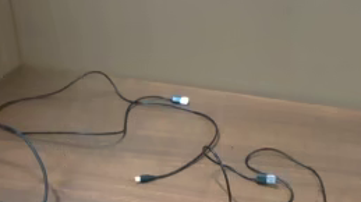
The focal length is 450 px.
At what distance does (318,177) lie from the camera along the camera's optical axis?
68.3cm

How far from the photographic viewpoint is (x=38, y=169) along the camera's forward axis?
0.715 meters

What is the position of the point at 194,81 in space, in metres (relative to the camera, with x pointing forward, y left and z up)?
(0.972, -0.032, 0.040)

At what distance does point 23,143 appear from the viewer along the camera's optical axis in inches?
30.43

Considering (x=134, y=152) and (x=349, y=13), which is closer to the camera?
(x=134, y=152)

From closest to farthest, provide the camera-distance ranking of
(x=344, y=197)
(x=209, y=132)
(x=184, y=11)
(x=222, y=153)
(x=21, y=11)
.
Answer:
(x=344, y=197), (x=222, y=153), (x=209, y=132), (x=184, y=11), (x=21, y=11)

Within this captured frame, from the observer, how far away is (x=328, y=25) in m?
0.840

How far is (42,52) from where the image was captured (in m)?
1.036

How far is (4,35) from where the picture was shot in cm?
100.0

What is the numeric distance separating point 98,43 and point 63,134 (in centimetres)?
26.1

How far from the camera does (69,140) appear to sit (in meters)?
0.785

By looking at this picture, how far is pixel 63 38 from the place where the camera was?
100.9 centimetres

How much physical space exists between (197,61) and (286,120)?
0.227 m

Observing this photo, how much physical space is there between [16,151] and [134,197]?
22.1cm

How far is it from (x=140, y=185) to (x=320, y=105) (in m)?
0.422

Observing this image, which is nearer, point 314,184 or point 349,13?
point 314,184

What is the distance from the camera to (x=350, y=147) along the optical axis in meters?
0.760

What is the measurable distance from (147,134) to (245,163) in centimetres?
18.2

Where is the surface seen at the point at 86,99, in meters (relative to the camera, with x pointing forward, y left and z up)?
(0.907, 0.170, 0.000)

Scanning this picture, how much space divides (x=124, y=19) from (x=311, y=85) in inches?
15.52

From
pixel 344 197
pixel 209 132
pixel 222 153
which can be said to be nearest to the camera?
pixel 344 197

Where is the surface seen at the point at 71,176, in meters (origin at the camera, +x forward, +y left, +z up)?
(0.697, 0.156, -0.112)
